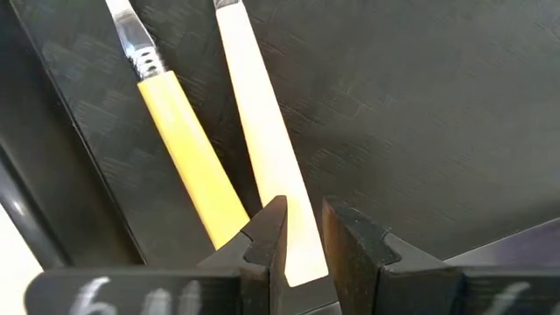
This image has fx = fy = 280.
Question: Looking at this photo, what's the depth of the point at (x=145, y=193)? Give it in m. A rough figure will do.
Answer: 0.12

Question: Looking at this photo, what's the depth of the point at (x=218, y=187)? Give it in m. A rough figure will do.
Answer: 0.11

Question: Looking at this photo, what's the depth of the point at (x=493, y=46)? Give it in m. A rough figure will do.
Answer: 0.12

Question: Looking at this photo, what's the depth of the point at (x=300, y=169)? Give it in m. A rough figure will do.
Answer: 0.12

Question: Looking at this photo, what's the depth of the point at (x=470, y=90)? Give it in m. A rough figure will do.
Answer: 0.13

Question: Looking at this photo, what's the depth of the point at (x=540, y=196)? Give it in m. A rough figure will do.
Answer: 0.15

